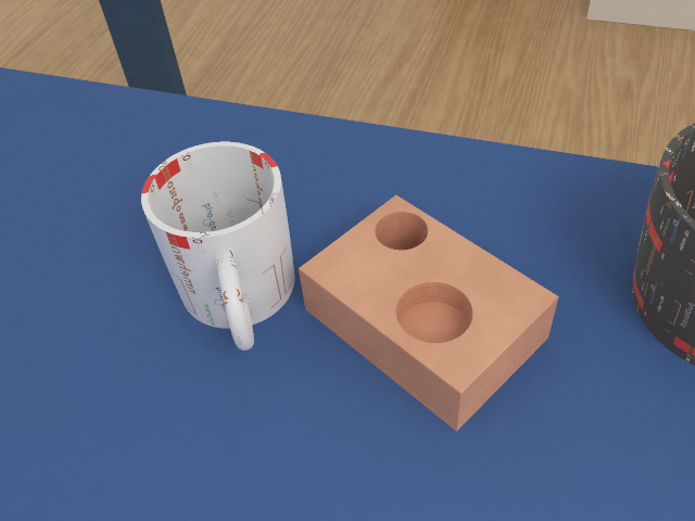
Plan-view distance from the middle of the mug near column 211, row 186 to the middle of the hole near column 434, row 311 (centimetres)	13.7
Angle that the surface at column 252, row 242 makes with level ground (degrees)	89
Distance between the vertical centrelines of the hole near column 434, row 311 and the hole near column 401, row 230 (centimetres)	6.4
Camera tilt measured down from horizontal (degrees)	48
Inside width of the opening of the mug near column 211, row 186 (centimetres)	7.2
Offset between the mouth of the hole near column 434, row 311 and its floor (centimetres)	1.8
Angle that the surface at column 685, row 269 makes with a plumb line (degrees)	3
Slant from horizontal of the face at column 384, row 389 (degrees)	0
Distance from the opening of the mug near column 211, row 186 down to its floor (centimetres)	8.1
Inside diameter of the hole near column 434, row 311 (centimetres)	4.2
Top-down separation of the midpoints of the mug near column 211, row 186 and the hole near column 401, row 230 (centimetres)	10.8
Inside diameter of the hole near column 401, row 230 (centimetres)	3.3
